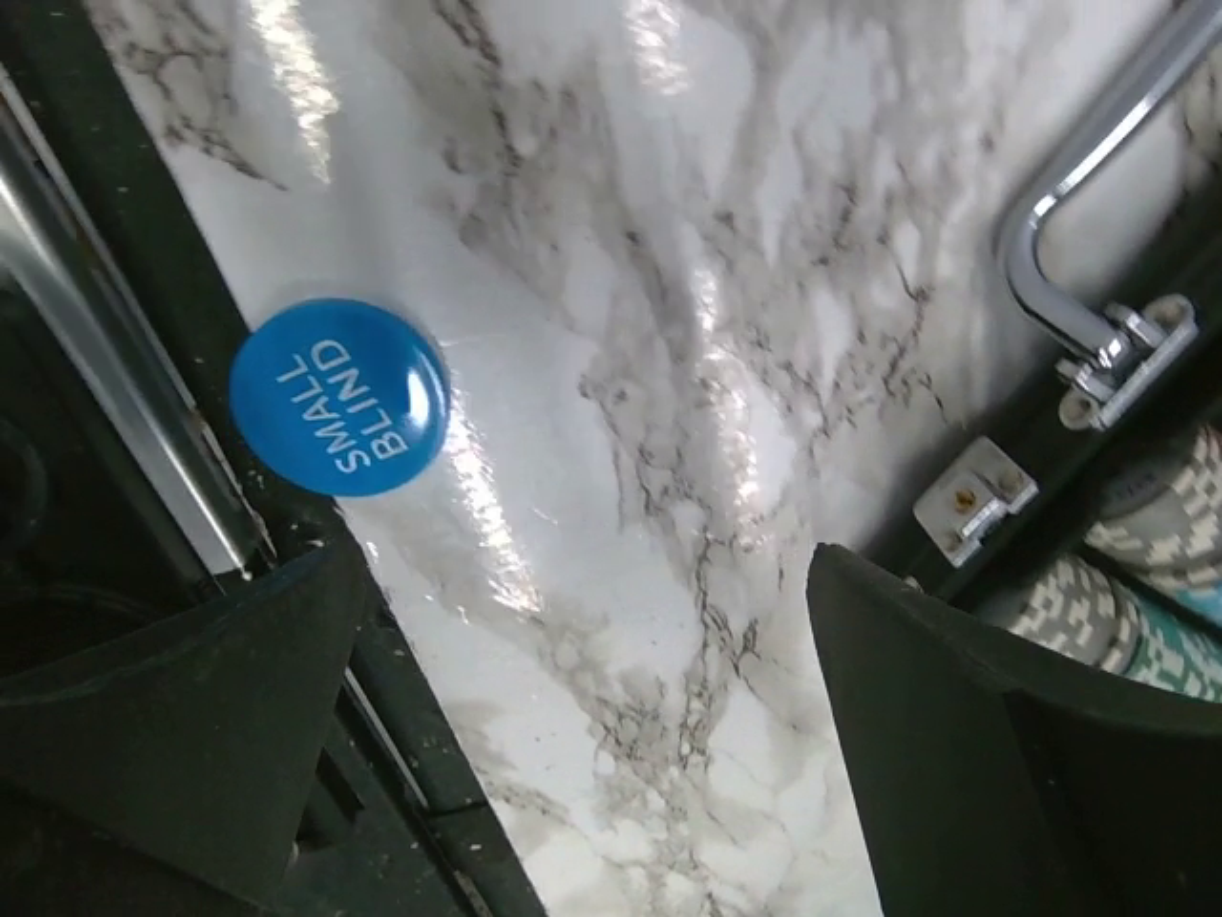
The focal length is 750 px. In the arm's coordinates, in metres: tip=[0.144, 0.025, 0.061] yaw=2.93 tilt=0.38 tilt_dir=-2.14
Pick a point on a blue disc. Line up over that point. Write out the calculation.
Blue disc: at (337, 386)
Where the gripper would land: (563, 440)
Offset right in the image ~ -0.052 m
Offset up in the image ~ 0.020 m
Image right, in the arm's axes = (cos(yaw), sin(yaw)) = (cos(2.93), sin(2.93)) = (-0.978, 0.210)
Image up, in the arm's axes = (-sin(yaw), cos(yaw)) = (-0.210, -0.978)
Move = offset right * image right + offset up * image up = -0.052 * (-0.978, 0.210) + 0.020 * (-0.210, -0.978) = (0.047, -0.030) m
Goal = tip + move = (0.144, 0.025) + (0.047, -0.030) = (0.191, -0.005) m
Length of the move = sqrt(0.047**2 + (-0.030)**2) = 0.056 m
Lined up before the move (within 0.02 m)? 0.056 >= 0.02, so no
